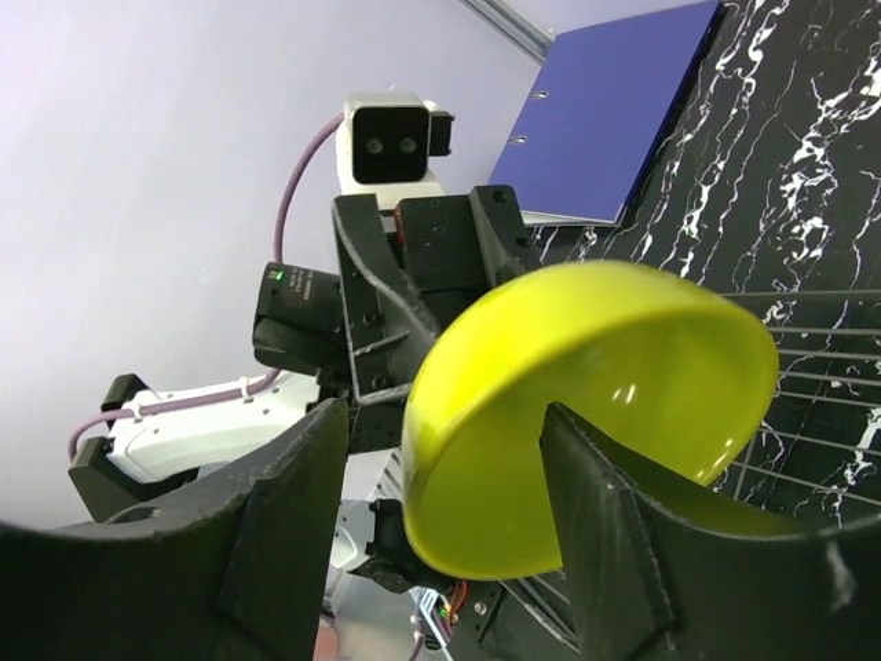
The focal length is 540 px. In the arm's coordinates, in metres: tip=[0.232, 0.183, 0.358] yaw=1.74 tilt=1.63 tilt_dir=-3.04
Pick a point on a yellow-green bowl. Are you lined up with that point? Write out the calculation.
Yellow-green bowl: at (668, 365)
Spot straight below the gripper: (439, 406)
Error right in the image ~ 0.038 m
Error up in the image ~ 0.020 m
Image right, in the arm's axes = (cos(yaw), sin(yaw)) = (cos(1.74), sin(1.74)) = (-0.168, 0.986)
Image up, in the arm's axes = (-sin(yaw), cos(yaw)) = (-0.986, -0.168)
Move = error right * image right + error up * image up = 0.038 * (-0.168, 0.986) + 0.020 * (-0.986, -0.168) = (-0.026, 0.034) m
Goal = tip + move = (0.232, 0.183) + (-0.026, 0.034) = (0.206, 0.217) m
Length of the move = sqrt((-0.026)**2 + 0.034**2) = 0.043 m
Lined up (within 0.02 m)? 0.043 >= 0.02, so no
